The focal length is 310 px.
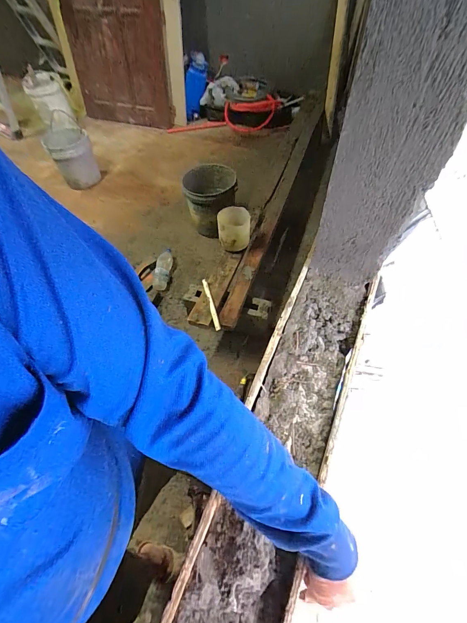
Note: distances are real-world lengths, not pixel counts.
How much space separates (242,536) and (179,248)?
1.786 m

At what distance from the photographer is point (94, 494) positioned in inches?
11.31

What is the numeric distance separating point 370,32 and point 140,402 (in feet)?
1.400

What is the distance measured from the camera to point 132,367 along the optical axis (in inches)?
9.27

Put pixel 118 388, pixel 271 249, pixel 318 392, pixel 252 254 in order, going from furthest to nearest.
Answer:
pixel 271 249
pixel 252 254
pixel 318 392
pixel 118 388

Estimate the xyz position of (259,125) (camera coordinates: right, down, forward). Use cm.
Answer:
(20.0, -143.9, 236.0)

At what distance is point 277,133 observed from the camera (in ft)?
7.836

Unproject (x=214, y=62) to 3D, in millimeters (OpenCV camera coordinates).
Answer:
(-138, -1827, 2227)

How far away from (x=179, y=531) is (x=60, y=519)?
103.1 cm

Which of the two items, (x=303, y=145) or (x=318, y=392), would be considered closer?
(x=318, y=392)

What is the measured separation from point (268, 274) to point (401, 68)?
1.344 metres

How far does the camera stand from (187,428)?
26.7 cm

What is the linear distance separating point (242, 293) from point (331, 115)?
179.3 cm

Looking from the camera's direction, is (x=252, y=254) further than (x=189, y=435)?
Yes

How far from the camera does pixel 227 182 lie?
1.676 m

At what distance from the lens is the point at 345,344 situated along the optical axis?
52.4 centimetres

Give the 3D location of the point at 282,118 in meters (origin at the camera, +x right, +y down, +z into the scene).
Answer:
(0.373, -1.484, 2.336)

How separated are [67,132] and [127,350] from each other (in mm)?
2699

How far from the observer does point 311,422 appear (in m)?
0.454

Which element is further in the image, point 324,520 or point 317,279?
point 317,279

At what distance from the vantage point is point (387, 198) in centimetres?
43.1

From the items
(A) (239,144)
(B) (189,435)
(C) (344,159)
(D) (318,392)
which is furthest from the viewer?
(A) (239,144)

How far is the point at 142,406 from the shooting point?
25.2 centimetres
